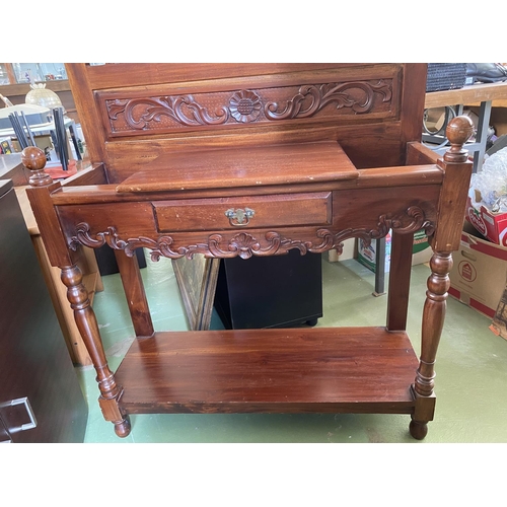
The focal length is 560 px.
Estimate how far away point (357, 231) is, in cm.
130.8
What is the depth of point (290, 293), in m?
1.93
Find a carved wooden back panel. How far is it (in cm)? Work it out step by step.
Location: (246, 110)
Edge pixels: (79, 113), (423, 103)
Apparent size = √((423 - 79)² + (113 - 103)²) = 344 px
Physical size ≈ 91.7 cm
Depth = focal length · physical size / apparent size = 560 · 91.7 / 344 = 149.3 cm
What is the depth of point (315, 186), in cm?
125.7
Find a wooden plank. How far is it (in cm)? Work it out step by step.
Location: (270, 370)
Edge pixels: (116, 374), (416, 368)
Apparent size = √((416 - 116)² + (374 - 368)²) = 300 px
Physical size ≈ 86.8 cm
Depth = focal length · physical size / apparent size = 560 · 86.8 / 300 = 162.0 cm
